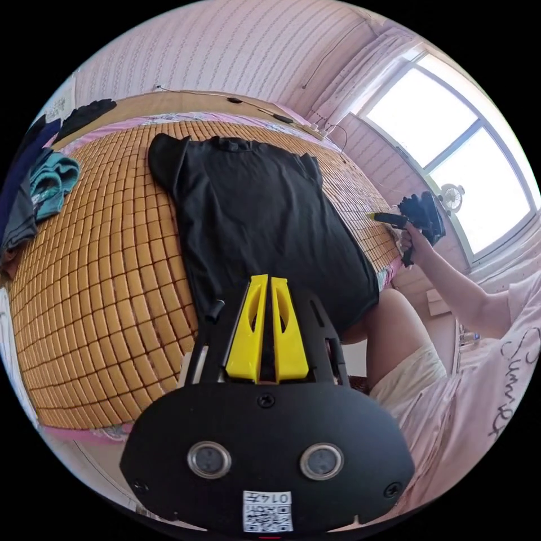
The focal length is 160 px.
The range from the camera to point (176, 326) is 222 millimetres.
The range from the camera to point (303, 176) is 533 millimetres.
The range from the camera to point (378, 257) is 573 millimetres.
